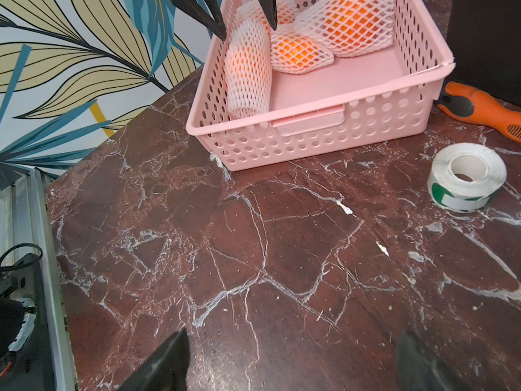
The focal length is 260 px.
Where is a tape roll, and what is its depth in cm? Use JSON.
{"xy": [471, 160], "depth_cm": 22.4}
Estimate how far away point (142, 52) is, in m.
0.49
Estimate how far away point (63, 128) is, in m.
0.48
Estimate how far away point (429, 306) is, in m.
0.20
